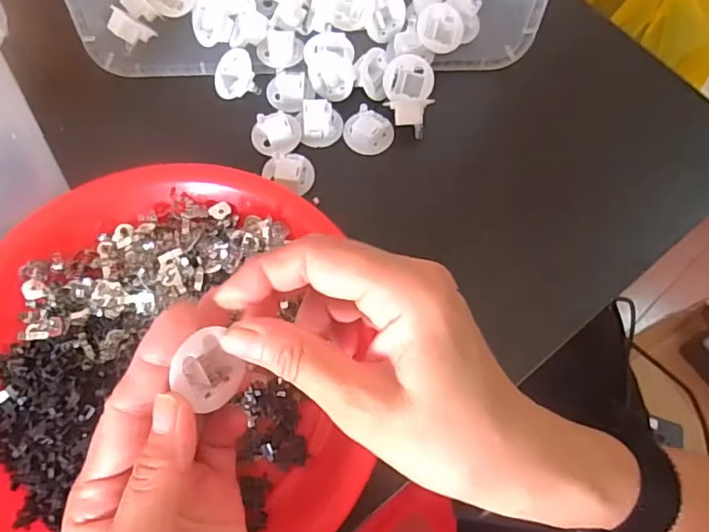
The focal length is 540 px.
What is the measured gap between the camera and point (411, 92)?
36.9cm

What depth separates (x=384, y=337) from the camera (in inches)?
7.52

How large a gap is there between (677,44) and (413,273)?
24.79 inches

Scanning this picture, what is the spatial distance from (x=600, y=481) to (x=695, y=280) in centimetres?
116.4

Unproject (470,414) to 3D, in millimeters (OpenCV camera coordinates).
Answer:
(39, 51, 184)

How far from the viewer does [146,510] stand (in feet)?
0.576

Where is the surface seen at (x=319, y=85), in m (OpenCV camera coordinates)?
(-0.024, -0.123, 0.366)

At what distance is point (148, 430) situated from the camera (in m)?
0.193

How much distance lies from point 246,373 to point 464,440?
0.091 m

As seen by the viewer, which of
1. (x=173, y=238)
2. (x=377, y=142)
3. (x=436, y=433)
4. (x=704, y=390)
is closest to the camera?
(x=436, y=433)

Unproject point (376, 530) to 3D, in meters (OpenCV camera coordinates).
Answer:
(0.031, 0.380, 0.771)

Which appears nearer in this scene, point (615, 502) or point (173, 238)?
point (615, 502)

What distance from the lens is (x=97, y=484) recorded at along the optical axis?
19.2 cm

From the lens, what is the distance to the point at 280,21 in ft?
1.217

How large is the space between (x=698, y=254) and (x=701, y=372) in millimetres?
527

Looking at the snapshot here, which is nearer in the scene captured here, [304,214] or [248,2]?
[304,214]

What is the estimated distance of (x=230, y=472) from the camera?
0.239 meters

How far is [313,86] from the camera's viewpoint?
0.367 metres

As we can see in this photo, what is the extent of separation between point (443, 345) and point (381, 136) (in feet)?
0.671

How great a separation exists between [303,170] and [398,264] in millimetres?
172

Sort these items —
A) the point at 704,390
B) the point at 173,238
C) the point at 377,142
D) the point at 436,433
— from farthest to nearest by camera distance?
the point at 704,390 > the point at 377,142 > the point at 173,238 > the point at 436,433

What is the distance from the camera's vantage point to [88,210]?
31.4 cm
